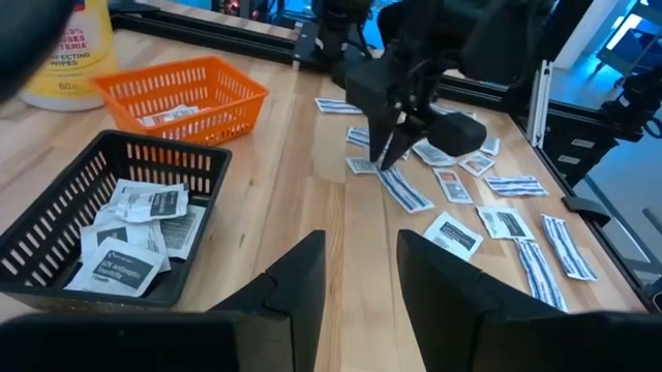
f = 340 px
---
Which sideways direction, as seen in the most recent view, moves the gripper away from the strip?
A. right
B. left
B. left
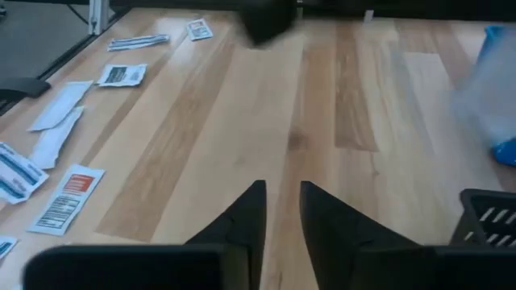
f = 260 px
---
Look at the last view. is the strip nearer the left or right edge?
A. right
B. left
B. left
